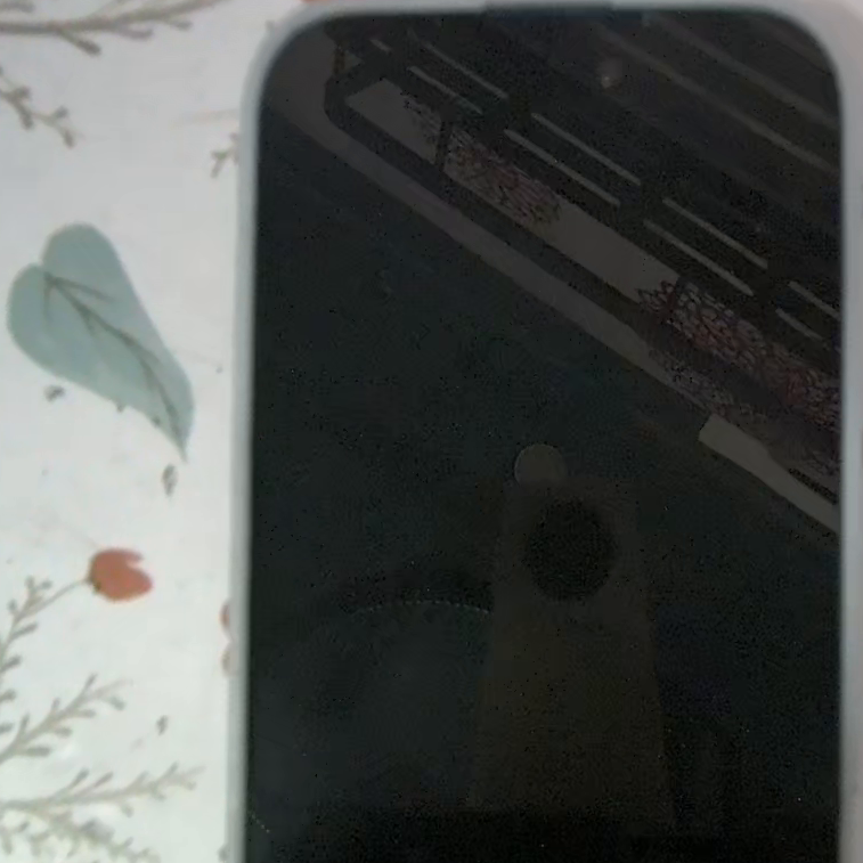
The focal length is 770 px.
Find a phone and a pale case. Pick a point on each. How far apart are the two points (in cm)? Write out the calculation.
Phone: pixel (544, 586), depth: about 9.2 cm
Pale case: pixel (238, 470), depth: about 9.4 cm
Gap in the image plane: about 4.0 cm
Depth gap = 9.4 - 9.2 = 0.2 cm
Distance = sqrt(gap in the image plane^2 + depth gap^2) = sqrt(4.0^2 + 0.2^2) = 4.0 cm
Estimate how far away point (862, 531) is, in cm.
10.0
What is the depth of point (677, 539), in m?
0.092
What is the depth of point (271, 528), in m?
0.093
